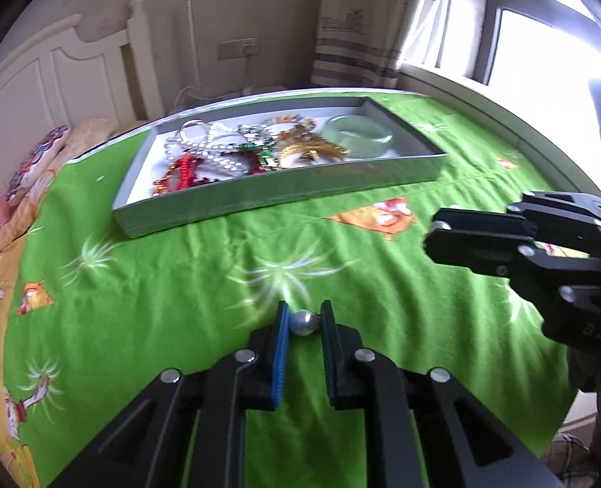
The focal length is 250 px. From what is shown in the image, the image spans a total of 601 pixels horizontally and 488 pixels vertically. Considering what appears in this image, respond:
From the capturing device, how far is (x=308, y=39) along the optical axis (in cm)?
79.8

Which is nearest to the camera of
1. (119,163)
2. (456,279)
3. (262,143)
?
(456,279)

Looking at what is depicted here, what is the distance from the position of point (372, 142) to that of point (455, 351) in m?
0.20

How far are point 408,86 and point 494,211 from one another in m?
0.54

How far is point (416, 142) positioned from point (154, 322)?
284mm

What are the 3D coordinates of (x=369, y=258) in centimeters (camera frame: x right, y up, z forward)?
(4.4, -0.9, 15.3)

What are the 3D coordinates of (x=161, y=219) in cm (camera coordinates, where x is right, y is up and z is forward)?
(-10.2, 1.8, 16.0)

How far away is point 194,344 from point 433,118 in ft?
1.51

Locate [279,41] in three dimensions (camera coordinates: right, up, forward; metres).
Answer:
(-0.091, 0.855, 0.775)

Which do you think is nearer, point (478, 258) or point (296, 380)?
point (478, 258)

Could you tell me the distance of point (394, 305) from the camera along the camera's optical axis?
131 mm

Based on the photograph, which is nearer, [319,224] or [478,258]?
[478,258]

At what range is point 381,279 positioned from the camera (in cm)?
14.3

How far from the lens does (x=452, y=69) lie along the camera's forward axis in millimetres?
579

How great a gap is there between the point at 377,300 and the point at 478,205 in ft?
0.52

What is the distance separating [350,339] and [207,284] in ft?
0.30

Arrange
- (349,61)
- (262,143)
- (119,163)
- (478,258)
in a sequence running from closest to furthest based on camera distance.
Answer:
(478,258), (262,143), (119,163), (349,61)

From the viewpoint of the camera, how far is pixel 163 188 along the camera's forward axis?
7.54 inches

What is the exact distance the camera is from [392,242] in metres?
0.16

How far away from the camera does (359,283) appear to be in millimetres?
142

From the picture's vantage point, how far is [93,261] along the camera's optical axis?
0.482ft

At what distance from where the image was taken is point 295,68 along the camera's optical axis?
0.89 m

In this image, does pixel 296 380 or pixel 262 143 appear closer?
pixel 296 380
